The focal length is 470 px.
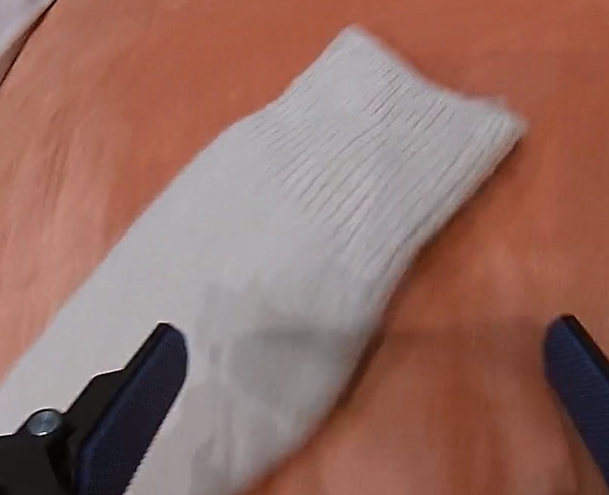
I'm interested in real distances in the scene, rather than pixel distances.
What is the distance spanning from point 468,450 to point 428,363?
2.5 centimetres

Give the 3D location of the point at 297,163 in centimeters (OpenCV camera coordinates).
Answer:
(-0.3, -2.8, 15.4)

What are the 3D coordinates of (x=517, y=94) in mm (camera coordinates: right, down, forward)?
(65, -46, 126)

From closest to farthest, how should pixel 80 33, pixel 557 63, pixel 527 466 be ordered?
pixel 527 466, pixel 557 63, pixel 80 33

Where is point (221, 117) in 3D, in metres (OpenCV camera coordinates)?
(-0.036, -0.054, 0.189)

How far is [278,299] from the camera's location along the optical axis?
0.460 ft

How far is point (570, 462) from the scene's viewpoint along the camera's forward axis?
0.09 m

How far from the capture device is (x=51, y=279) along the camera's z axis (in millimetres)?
221

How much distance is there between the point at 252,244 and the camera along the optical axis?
0.500 feet

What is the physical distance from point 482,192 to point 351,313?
1.97 inches

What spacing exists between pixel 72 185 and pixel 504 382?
9.39 inches

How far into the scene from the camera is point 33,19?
0.53 metres

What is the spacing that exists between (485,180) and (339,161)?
0.152 ft

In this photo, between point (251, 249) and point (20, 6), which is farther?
point (20, 6)

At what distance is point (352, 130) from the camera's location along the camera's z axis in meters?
0.15

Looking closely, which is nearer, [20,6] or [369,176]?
[369,176]

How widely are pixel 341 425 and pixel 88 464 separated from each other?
70 mm

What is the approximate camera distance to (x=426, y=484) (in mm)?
105

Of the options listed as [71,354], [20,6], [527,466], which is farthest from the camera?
[20,6]

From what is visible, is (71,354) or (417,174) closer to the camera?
(417,174)

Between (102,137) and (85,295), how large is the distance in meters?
0.10

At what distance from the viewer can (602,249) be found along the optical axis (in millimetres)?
101

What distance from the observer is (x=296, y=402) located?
0.415 feet
